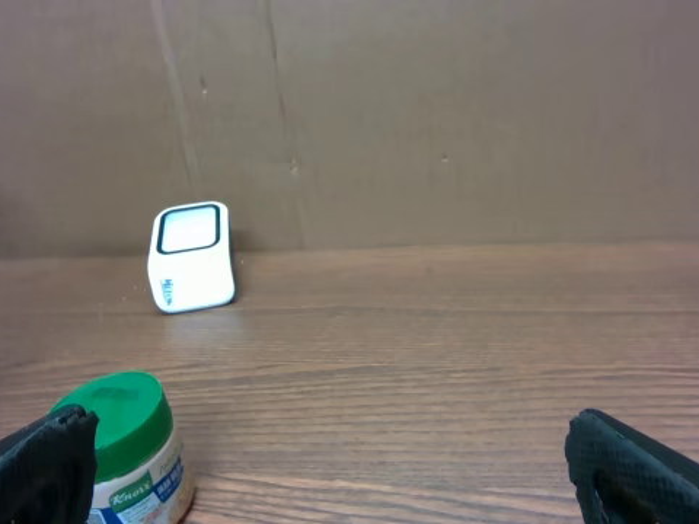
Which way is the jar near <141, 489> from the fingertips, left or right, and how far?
left 11.1 cm
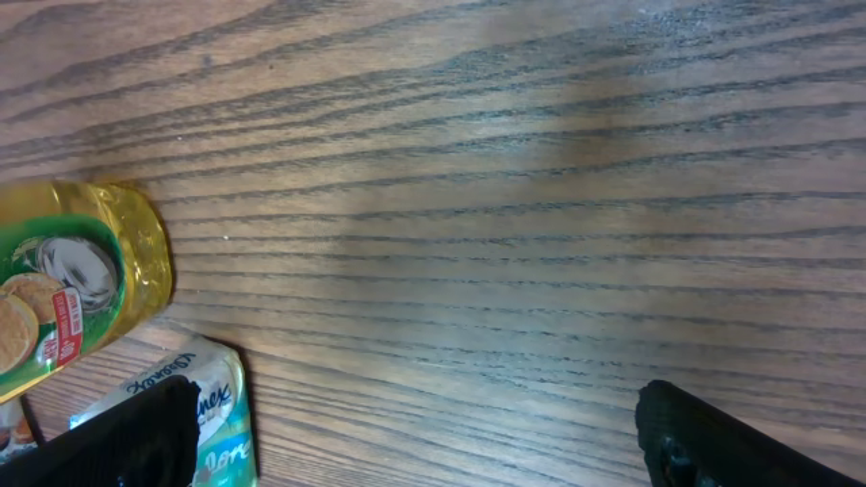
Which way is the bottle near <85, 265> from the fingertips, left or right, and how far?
left 11.0 cm
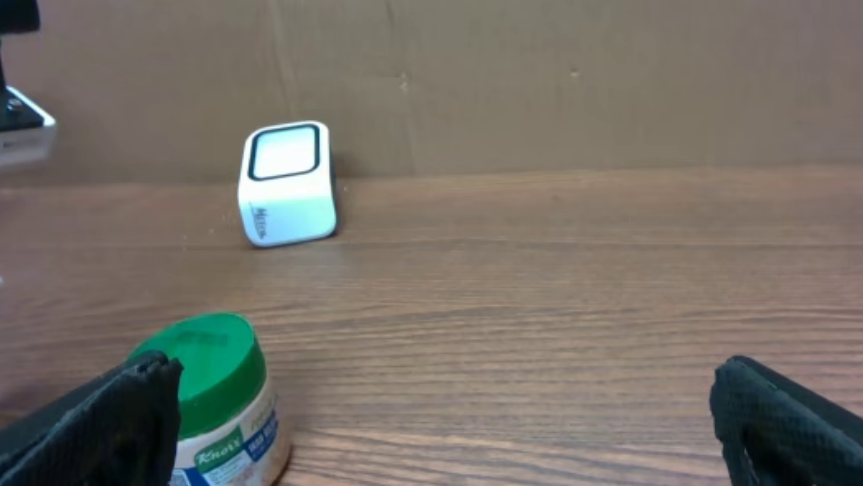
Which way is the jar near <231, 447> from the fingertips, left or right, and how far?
left 11.1 cm
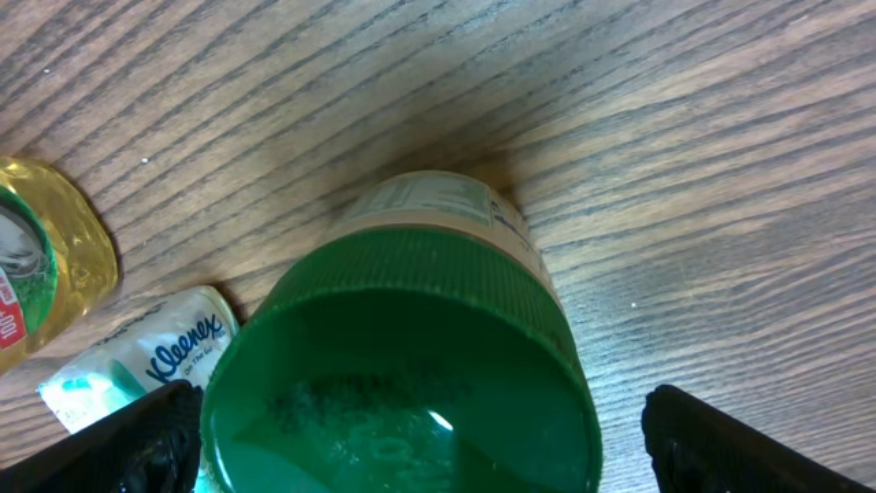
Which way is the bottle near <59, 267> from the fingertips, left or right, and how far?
left 11.6 cm
